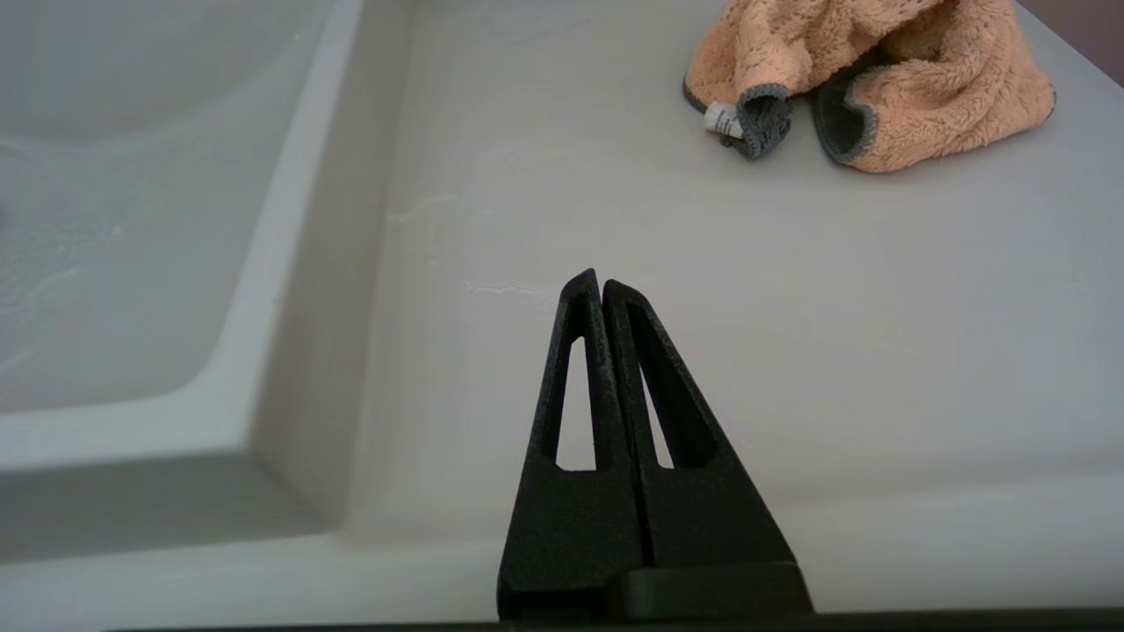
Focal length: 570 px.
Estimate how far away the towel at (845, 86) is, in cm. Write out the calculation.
True size ≈ 16.8 cm
Edges: (684, 86), (1052, 86)
Size in the image = 1052 − 684 = 368 px
Depth = focal length × true size / size in the image = 570 × 16.8 / 368 = 26.0 cm
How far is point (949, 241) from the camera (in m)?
0.24
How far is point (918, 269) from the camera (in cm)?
23.2
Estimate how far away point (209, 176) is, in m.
0.33
